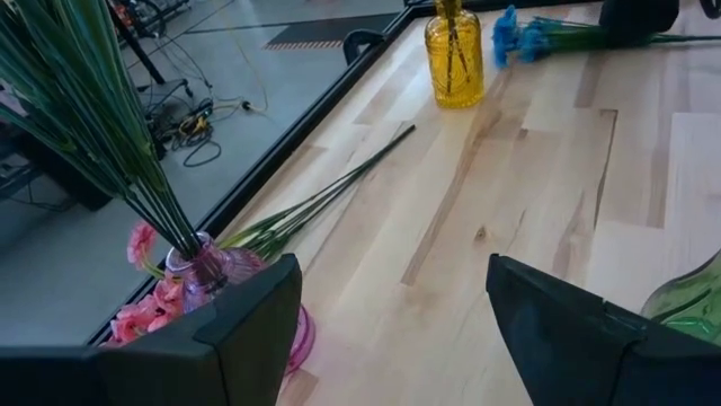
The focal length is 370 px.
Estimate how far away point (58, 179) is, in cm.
210.3
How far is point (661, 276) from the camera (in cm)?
25.3
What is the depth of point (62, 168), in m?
2.100
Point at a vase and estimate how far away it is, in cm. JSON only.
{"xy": [454, 26], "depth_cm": 40.7}
